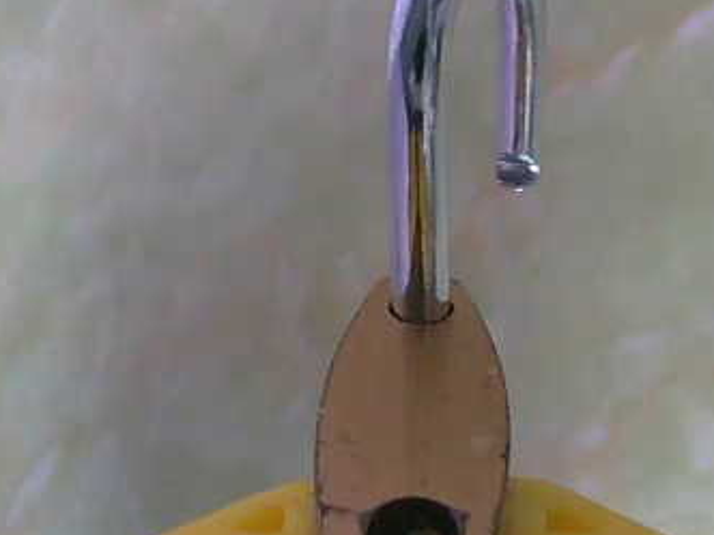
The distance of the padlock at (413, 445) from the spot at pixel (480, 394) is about 0.9 cm.
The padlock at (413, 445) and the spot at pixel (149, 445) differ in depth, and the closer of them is the padlock at (413, 445).
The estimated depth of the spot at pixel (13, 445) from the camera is 27.5 cm.
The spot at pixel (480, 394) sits 8.0 cm from the camera.
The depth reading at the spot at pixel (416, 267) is 8.8 cm.
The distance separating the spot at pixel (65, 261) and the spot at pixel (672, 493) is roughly 18.9 cm.
